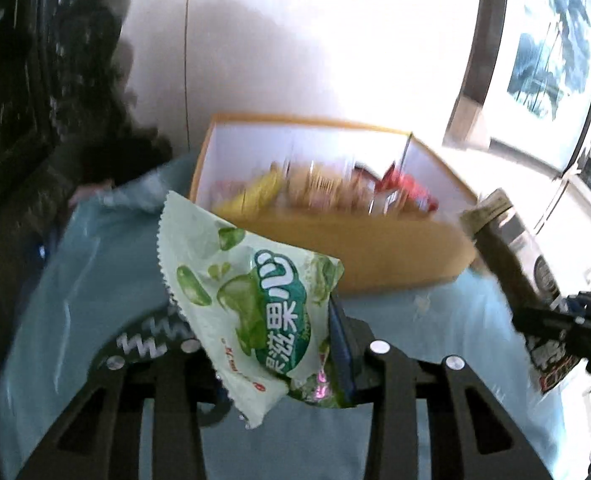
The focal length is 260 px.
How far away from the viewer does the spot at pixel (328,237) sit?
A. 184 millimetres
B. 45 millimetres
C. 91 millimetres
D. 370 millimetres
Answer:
A
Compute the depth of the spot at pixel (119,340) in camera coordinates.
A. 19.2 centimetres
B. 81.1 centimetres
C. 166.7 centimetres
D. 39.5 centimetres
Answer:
A
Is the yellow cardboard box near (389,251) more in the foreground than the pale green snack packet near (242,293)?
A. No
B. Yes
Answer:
A
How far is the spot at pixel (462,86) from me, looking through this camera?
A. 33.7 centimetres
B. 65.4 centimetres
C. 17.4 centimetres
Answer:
A
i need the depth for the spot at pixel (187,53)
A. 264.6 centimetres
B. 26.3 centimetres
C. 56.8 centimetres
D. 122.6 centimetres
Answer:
B
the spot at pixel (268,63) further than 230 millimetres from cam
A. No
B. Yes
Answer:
B
